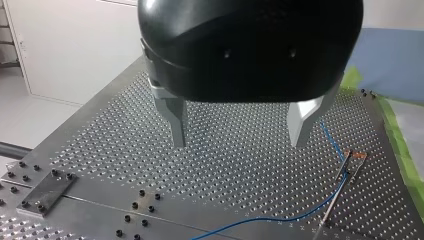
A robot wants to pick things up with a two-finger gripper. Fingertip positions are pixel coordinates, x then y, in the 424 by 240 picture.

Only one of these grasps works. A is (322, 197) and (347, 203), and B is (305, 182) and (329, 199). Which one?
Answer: A

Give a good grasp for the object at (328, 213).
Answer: [[327, 195], [342, 204]]

